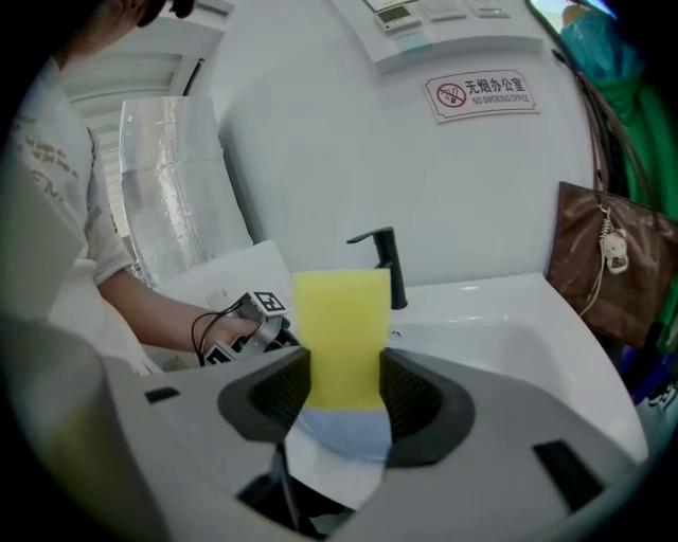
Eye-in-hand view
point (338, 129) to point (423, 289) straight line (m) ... 0.463
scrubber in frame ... yes
